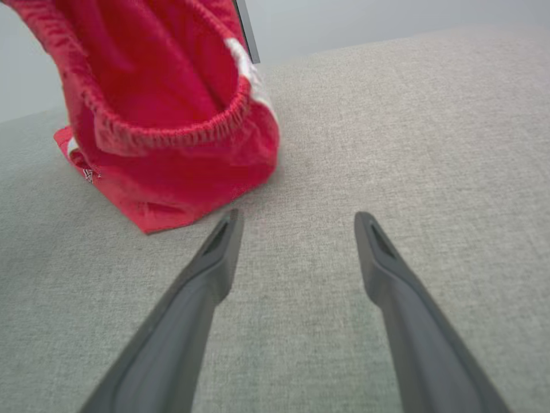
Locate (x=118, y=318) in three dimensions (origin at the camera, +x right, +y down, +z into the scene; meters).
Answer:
(-0.079, 0.057, 0.150)

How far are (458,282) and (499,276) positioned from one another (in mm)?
19

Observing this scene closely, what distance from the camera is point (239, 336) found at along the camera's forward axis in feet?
0.43

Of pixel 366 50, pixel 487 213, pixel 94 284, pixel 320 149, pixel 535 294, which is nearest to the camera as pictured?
pixel 535 294

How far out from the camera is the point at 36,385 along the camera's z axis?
0.14 m

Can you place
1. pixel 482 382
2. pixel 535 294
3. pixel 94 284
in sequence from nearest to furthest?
pixel 482 382 < pixel 535 294 < pixel 94 284

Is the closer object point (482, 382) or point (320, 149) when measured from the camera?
point (482, 382)

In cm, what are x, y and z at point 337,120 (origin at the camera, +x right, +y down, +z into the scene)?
(4.9, -6.8, 21.8)

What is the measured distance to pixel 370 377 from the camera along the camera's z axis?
0.11 m

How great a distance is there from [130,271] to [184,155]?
75 mm

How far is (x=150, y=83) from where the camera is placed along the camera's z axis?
6.44 inches

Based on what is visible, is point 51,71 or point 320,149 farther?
point 51,71

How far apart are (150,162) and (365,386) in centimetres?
14.2

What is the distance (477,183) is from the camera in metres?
0.15

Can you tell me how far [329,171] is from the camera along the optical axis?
0.596 ft

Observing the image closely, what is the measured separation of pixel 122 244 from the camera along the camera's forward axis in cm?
18.3

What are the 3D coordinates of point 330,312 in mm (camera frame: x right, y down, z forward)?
(25, 48, 126)

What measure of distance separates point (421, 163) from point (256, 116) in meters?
0.10

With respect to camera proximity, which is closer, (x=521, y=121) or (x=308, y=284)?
(x=308, y=284)

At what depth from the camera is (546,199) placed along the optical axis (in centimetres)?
13.3

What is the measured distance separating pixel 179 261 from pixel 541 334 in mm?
172

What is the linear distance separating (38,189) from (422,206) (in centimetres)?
30.5

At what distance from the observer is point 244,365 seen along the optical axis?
12.2cm
